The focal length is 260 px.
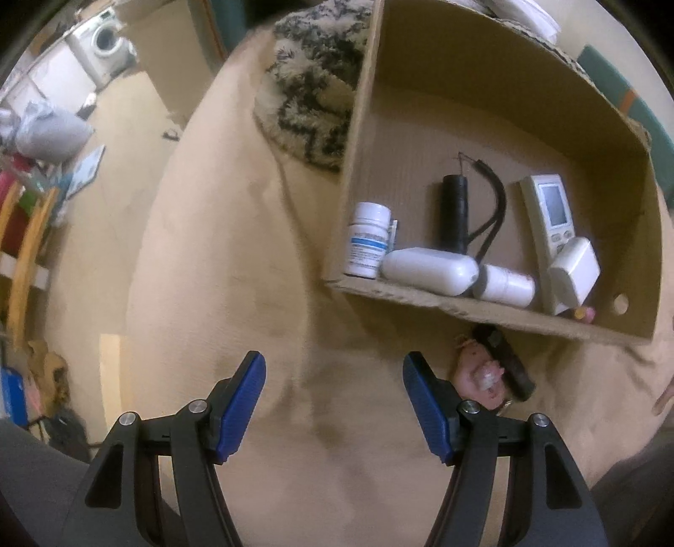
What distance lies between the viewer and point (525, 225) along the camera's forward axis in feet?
0.581

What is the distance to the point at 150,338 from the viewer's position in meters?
0.160

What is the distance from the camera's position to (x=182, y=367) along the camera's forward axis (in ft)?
0.511

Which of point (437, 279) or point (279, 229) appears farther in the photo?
point (279, 229)

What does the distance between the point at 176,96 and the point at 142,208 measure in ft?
1.350

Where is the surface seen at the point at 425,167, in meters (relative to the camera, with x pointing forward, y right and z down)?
(0.178, 0.071, -0.092)

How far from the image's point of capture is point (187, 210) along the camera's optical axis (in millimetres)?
187

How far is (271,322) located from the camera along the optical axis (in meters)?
0.165

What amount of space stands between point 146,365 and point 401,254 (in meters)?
0.201

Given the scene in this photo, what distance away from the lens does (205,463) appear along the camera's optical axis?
50 millimetres

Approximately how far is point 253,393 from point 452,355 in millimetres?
134

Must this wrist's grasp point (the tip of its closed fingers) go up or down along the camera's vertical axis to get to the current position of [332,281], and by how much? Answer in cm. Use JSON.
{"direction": "up", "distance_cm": 3.6}

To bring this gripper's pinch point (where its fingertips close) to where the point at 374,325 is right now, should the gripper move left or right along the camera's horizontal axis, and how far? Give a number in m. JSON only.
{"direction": "right", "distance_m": 0.026}

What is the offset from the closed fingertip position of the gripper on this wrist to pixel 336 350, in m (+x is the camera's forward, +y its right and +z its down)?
(0.031, 0.001, 0.006)

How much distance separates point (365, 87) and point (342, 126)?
0.104 meters

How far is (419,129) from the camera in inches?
6.92

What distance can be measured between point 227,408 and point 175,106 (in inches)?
39.15

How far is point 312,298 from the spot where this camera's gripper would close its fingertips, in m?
0.049

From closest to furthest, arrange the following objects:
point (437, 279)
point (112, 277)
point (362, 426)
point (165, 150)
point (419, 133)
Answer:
point (437, 279) → point (362, 426) → point (419, 133) → point (112, 277) → point (165, 150)

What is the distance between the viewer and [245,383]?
91 millimetres

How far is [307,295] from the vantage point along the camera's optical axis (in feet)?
0.554

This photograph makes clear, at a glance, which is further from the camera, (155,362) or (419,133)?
(419,133)

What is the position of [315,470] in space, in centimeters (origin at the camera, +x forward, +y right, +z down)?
(14.2, -1.3, 12.4)

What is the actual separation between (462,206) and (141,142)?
1.293 m

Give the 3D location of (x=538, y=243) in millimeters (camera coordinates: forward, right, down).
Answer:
(172, 177, -37)

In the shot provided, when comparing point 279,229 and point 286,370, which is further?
point 279,229

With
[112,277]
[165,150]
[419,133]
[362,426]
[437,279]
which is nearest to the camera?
[437,279]
